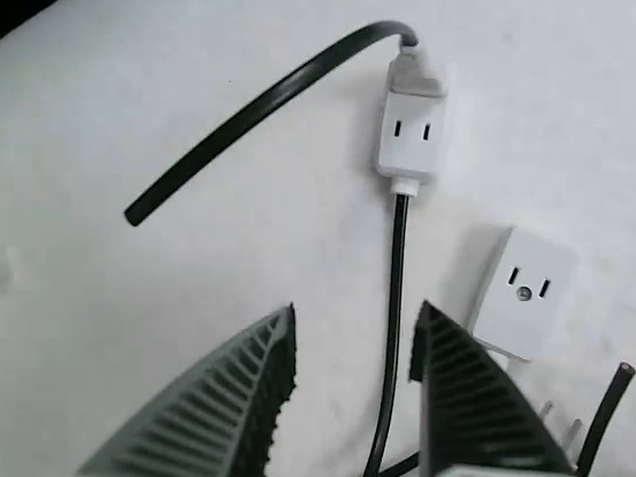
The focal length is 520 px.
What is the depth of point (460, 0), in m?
0.194
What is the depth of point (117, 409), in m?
0.221
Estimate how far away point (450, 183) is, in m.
0.197
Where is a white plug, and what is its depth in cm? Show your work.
Position in the image: (527, 279)
Opposite edges: (498, 352), (544, 239)
Apparent size = sqrt((544 - 498)**2 + (352 - 239)**2) = 122 px
Actual size ~ 4.4 cm
Depth = focal length * actual size / apparent size = 520 * 4.4 / 122 = 18.8 cm
